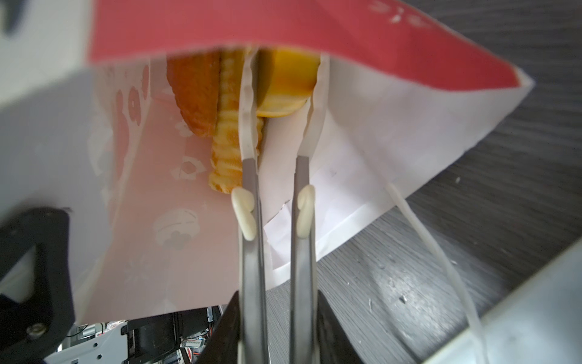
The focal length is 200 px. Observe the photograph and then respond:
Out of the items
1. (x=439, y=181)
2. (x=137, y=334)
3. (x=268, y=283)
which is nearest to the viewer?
(x=439, y=181)

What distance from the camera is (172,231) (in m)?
0.20

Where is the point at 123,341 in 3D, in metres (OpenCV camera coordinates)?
(-0.261, 0.249, 0.345)

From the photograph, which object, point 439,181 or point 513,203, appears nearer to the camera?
point 513,203

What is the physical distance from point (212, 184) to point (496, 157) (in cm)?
20.8

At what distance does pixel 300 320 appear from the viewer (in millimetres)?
71

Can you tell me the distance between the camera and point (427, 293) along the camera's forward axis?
0.11 meters

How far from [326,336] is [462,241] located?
84 mm

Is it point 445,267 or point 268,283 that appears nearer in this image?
point 445,267

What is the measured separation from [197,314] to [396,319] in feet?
1.38

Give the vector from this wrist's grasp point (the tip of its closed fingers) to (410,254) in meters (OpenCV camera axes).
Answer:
(0.078, -0.012, 0.024)

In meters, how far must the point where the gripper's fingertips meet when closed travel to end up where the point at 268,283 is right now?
0.10

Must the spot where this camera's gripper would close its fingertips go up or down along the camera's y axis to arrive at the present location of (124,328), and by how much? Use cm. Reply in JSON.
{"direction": "down", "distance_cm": 18.2}

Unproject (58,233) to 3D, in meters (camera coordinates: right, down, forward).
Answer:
(-0.103, 0.022, 0.096)

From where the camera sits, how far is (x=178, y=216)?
0.668 ft

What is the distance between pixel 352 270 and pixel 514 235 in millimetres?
88

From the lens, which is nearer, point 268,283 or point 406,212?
point 406,212

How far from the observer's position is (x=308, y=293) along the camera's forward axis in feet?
0.24

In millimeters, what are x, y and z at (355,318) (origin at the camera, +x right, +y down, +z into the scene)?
(57, 93, 151)

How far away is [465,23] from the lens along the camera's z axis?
94 millimetres

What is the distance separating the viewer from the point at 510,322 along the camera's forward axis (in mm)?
83

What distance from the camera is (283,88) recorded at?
12.9 centimetres

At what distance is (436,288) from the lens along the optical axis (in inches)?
4.26

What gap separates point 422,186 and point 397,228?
0.03 metres

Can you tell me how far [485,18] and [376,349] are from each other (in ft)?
0.59

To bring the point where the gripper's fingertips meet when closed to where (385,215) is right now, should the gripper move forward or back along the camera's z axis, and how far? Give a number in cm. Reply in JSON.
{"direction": "forward", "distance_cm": 3.5}

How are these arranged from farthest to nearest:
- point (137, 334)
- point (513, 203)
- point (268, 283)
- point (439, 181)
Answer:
1. point (137, 334)
2. point (268, 283)
3. point (439, 181)
4. point (513, 203)
